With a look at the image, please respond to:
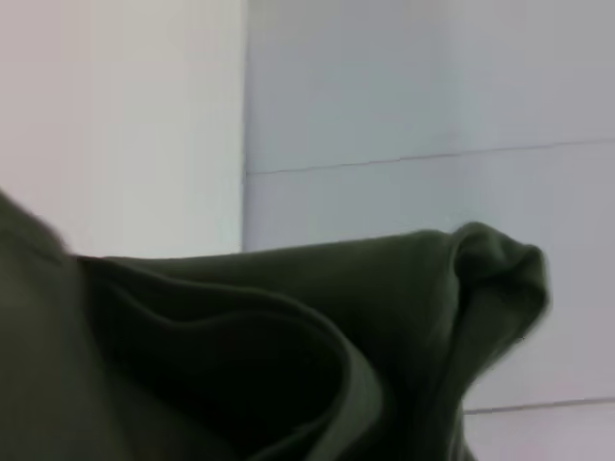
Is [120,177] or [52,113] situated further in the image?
[120,177]

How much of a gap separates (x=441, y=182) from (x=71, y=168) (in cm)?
60.7

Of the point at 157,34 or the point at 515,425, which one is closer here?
the point at 157,34

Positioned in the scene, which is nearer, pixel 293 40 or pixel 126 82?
pixel 126 82

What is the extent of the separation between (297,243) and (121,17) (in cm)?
46.8

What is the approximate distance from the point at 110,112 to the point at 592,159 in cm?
67.9

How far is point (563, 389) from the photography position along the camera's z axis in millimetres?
675

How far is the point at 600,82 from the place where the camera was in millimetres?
840

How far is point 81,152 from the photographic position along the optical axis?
283 millimetres

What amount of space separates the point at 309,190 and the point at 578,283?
36.1 cm

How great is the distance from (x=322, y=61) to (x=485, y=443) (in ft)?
1.924

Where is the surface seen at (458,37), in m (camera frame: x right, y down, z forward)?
(0.240, -0.299, 0.898)

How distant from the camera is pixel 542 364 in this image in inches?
27.10

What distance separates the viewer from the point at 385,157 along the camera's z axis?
0.827 m

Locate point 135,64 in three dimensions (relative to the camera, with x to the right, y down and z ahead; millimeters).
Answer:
(-105, -108, 376)

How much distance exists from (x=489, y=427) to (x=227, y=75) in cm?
51.7

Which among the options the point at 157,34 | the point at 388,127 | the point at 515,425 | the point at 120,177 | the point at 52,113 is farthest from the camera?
the point at 388,127

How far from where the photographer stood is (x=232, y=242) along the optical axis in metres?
0.685

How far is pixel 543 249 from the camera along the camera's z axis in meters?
0.745

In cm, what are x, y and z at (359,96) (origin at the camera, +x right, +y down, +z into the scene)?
(8.8, -20.6, 87.6)

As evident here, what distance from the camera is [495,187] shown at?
0.788 m

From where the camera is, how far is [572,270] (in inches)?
28.74

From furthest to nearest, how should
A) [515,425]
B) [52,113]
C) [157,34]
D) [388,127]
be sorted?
[388,127] > [515,425] > [157,34] > [52,113]
